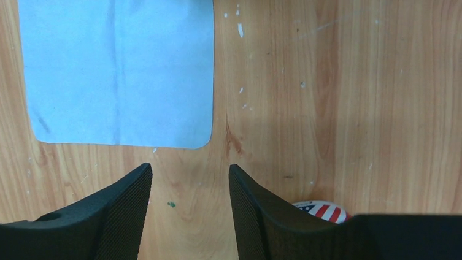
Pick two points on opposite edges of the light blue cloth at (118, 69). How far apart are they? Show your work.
True size ~ 13.5 cm
Edges: (24, 69), (213, 69)
Size in pixels = 213 - 24 = 189 px
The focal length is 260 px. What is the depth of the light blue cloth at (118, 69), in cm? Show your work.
Depth = focal length * true size / size in pixels = 260 * 13.5 / 189 = 18.6 cm
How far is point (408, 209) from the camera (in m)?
0.185
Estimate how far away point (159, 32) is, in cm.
17.5
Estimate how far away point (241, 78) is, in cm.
17.6
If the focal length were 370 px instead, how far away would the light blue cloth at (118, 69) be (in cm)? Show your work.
Depth = focal length * true size / size in pixels = 370 * 13.5 / 189 = 26.4 cm
